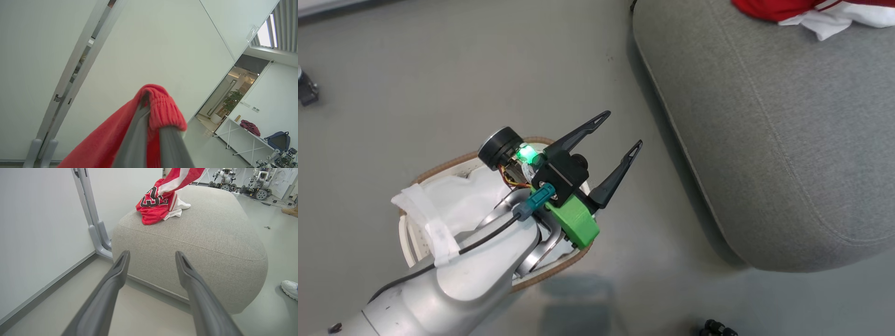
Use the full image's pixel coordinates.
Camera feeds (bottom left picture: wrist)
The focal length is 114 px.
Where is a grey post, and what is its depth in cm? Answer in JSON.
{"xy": [93, 219], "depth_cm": 63.5}
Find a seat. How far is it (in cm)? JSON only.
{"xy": [204, 235], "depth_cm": 35.2}
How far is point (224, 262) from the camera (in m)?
0.315
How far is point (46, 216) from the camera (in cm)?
42.8
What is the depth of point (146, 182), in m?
1.027
